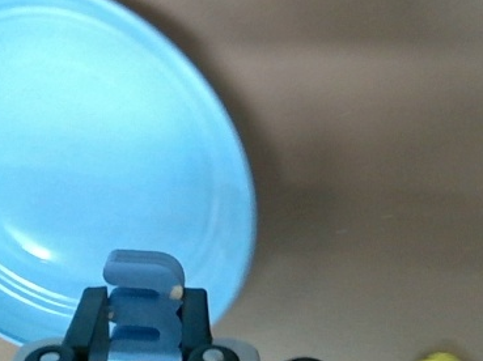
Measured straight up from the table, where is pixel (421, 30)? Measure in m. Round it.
0.00 m

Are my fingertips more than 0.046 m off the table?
yes

